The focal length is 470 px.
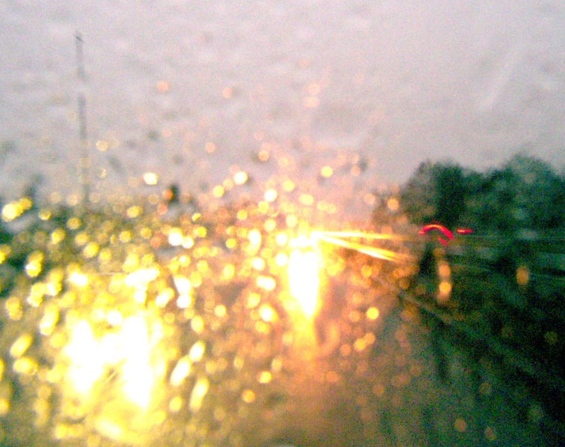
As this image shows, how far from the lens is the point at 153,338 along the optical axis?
25.0 ft

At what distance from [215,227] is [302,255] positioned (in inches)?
1292

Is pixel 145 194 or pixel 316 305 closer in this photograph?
pixel 316 305

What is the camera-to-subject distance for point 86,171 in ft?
93.8

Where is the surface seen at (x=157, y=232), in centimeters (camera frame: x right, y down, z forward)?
(-1091, 85, 4197)

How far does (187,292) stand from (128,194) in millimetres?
36417

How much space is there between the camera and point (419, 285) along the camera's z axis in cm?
1212

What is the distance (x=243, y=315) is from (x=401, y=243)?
21.4 ft

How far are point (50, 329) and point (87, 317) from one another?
125 centimetres

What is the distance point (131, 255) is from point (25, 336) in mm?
5053

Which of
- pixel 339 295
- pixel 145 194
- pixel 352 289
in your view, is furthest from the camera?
pixel 145 194

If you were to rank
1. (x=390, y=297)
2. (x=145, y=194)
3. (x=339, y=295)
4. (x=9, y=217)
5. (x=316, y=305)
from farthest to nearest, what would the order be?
(x=9, y=217) > (x=145, y=194) > (x=339, y=295) > (x=390, y=297) > (x=316, y=305)

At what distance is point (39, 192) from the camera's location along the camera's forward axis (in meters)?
62.6

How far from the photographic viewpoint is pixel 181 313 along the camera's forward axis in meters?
9.95

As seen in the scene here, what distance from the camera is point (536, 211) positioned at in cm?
6580

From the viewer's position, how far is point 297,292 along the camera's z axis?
12480mm

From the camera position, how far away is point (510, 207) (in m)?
72.7

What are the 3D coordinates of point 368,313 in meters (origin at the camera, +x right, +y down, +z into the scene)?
(1.68, 1.75, 9.09)

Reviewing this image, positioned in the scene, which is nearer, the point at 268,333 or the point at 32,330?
the point at 268,333

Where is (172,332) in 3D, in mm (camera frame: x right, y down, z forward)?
(-1860, 1851, 8040)

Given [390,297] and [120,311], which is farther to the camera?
[390,297]

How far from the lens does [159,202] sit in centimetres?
4916

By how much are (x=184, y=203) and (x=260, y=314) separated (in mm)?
51881
